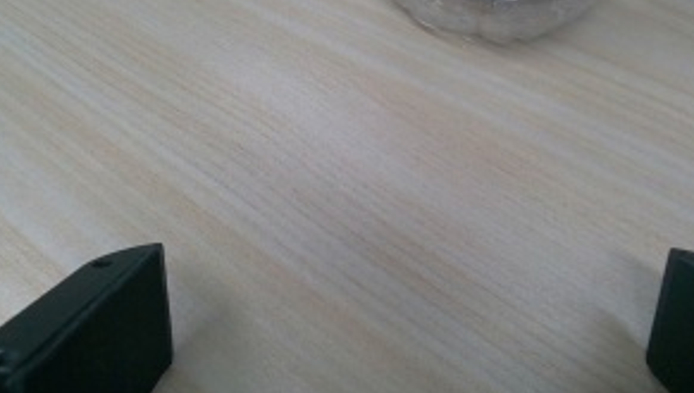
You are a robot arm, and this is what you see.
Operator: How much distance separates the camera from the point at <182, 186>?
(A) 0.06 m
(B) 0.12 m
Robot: B
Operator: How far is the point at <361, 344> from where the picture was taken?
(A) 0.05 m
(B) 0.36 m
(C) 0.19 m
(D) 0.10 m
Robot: D
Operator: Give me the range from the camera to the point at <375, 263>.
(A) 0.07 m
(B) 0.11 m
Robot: B
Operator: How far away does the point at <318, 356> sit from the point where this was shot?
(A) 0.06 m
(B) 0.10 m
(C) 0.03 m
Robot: B
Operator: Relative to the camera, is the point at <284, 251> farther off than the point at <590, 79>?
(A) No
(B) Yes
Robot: A
